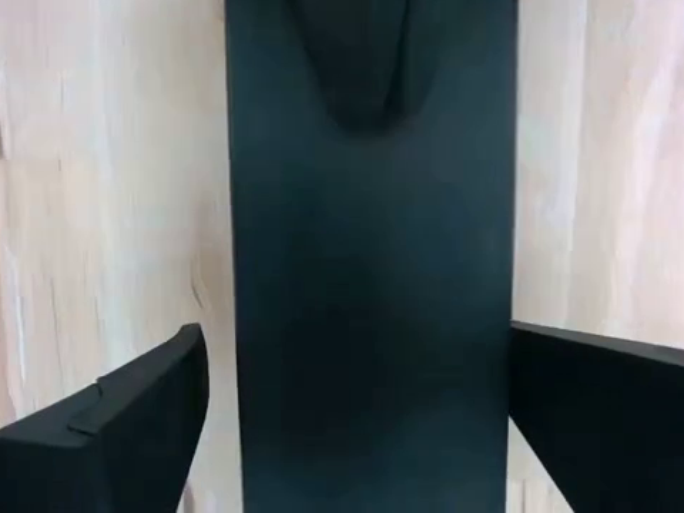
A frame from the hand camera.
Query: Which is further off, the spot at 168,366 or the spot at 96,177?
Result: The spot at 96,177.
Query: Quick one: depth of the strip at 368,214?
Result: 8.2 centimetres.
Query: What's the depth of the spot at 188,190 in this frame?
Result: 12.7 centimetres.
